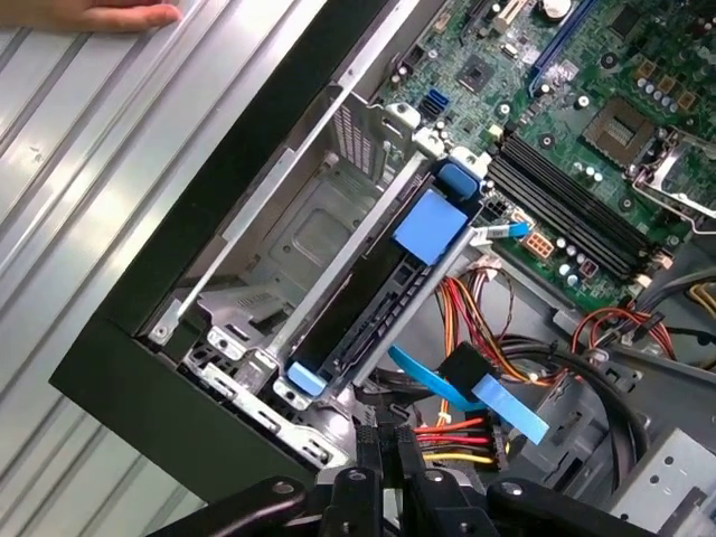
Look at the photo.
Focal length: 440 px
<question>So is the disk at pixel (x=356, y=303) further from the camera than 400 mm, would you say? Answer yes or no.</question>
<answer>no</answer>
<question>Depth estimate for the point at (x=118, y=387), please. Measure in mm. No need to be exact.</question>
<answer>174 mm</answer>
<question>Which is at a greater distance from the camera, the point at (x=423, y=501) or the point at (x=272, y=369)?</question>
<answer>the point at (x=272, y=369)</answer>
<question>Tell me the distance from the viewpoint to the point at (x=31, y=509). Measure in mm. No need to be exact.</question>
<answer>354 mm</answer>
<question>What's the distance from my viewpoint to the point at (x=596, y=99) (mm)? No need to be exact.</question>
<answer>324 mm</answer>
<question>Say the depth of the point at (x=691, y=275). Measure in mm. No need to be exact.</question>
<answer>319 mm</answer>
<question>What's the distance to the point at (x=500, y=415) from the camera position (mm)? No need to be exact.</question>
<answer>170 mm</answer>
